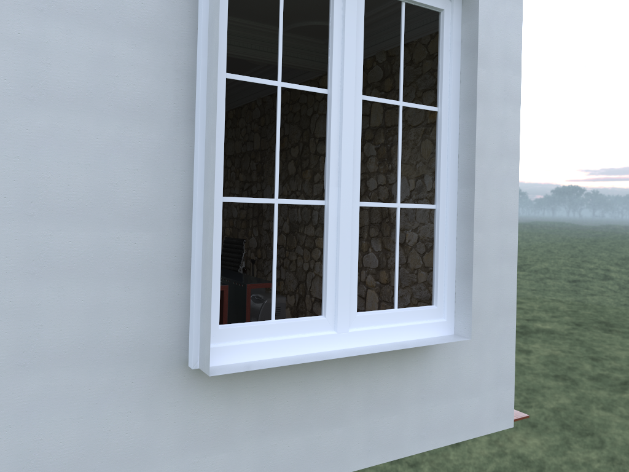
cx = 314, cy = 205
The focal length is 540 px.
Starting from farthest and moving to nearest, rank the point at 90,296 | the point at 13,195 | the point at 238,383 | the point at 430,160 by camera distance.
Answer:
the point at 430,160 > the point at 238,383 > the point at 90,296 > the point at 13,195

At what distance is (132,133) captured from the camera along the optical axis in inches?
90.2

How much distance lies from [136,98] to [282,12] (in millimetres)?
789

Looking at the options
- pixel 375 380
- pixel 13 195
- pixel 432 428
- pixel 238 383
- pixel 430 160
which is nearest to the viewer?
pixel 13 195

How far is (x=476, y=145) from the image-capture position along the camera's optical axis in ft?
11.0

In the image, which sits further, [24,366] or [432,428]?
[432,428]

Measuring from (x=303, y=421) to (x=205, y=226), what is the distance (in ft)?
3.81

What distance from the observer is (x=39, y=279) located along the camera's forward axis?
211 cm

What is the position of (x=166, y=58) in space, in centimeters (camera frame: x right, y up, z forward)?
(-64, 64, 236)

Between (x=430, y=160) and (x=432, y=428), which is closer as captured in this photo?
(x=432, y=428)

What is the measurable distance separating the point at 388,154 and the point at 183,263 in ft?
8.83

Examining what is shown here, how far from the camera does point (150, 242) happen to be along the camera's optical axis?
2332 millimetres

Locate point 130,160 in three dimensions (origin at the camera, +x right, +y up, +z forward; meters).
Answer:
(-0.77, 0.19, 2.29)

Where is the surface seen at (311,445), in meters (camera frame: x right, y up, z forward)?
(-0.01, -1.22, 2.76)

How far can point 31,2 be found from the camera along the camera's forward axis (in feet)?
6.86

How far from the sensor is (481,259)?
11.1 ft

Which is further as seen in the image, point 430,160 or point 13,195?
point 430,160

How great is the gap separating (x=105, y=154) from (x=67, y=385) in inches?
36.8

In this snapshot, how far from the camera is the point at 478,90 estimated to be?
3.37 m

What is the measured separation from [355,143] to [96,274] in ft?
4.43

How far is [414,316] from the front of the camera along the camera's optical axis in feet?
9.67

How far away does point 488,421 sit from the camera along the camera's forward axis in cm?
343

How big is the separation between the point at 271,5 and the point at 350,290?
2664 millimetres
